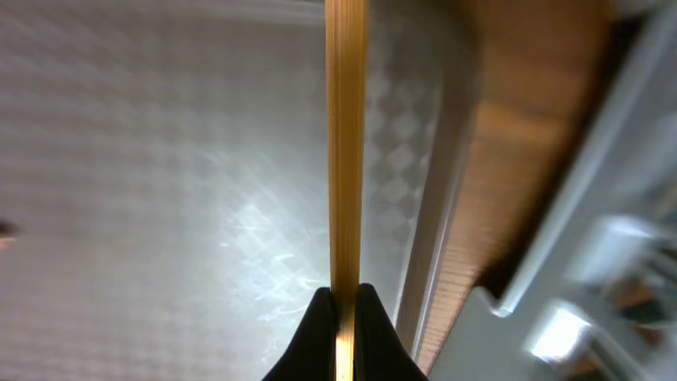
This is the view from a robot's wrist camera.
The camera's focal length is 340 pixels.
Looking at pixel (271, 223) and pixel (603, 127), the one further back is pixel (271, 223).
Of the pair pixel (566, 36) and pixel (464, 304), the one farther out is pixel (464, 304).
The z-distance from the camera to pixel (148, 301) is 22.2 cm.
Measured point to point, pixel (566, 36) and pixel (271, 223) are 17.5 cm apart.
